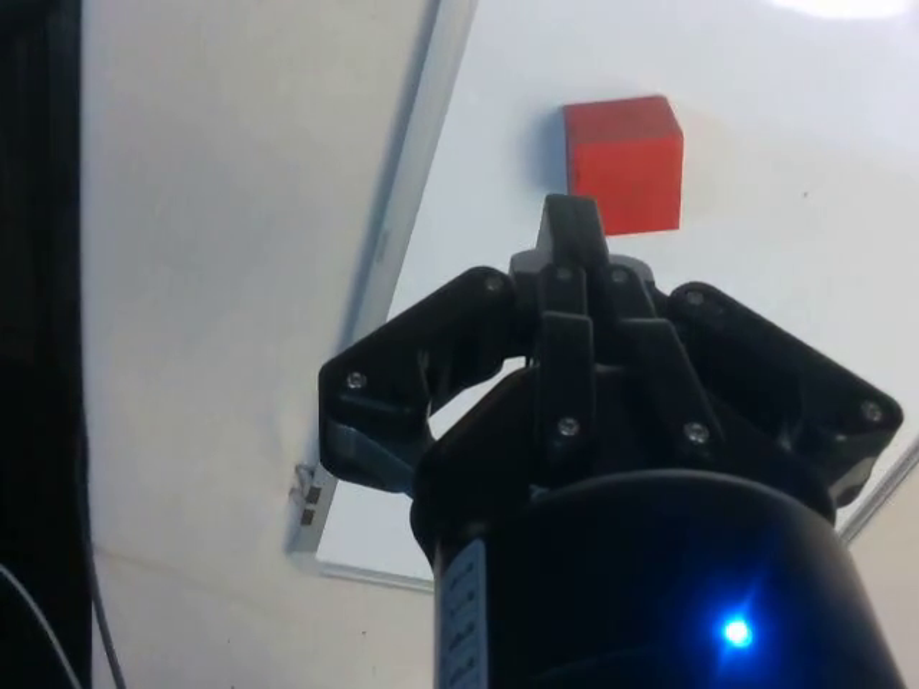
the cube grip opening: 0.051m
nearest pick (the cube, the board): the cube
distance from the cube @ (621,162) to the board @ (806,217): 0.140m
